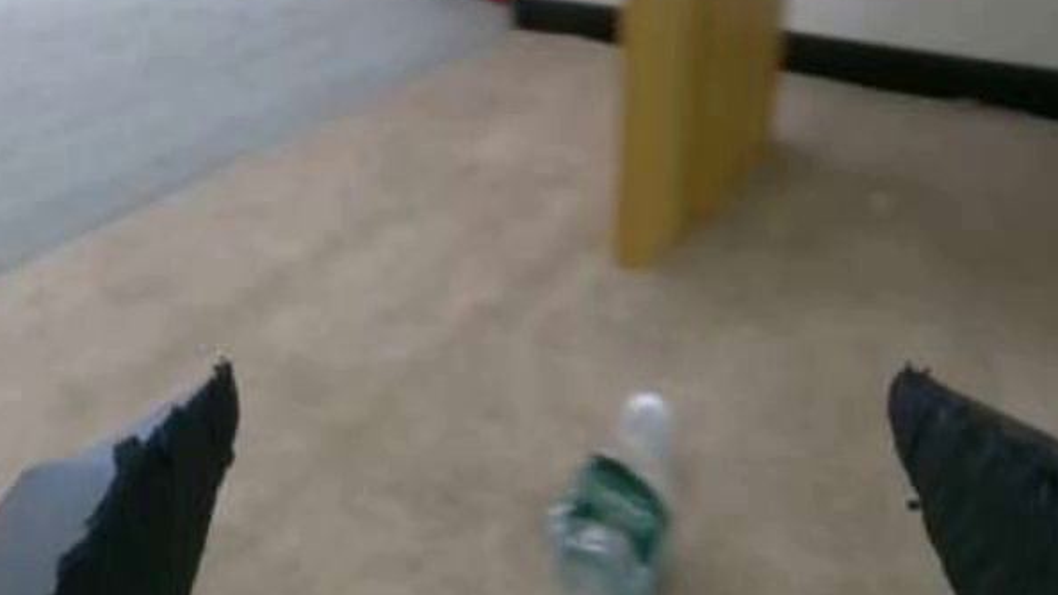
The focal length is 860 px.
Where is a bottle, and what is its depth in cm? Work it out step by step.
Location: (613, 515)
Edges: (551, 510), (670, 516)
Size in pixels = √((670 − 551)² + (516 − 510)²) = 119 px
Actual size ≈ 7.4 cm
Distance from the camera = focal length × actual size / size in pixels = 860 × 7.4 / 119 = 53.5 cm
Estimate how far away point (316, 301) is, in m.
0.84
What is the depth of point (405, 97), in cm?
133.1
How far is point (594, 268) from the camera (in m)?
0.86
